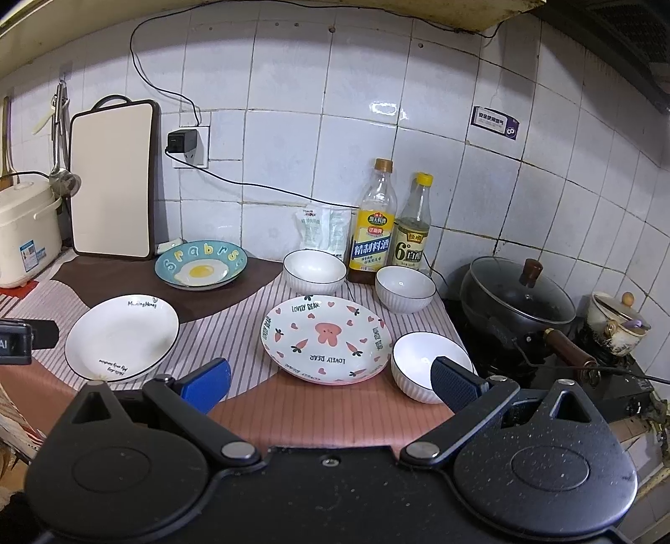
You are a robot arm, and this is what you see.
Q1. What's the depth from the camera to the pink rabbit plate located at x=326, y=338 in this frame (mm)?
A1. About 496 mm

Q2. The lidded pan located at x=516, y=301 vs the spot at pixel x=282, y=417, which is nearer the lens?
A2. The spot at pixel x=282, y=417

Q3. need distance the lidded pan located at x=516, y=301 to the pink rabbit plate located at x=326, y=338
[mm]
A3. About 339 mm

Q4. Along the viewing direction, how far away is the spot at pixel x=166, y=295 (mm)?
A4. About 535 mm

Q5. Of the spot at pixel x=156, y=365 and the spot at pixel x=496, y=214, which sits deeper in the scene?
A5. The spot at pixel x=496, y=214

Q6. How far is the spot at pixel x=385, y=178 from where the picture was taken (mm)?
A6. About 572 mm

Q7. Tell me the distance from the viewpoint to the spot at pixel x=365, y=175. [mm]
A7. About 613 mm

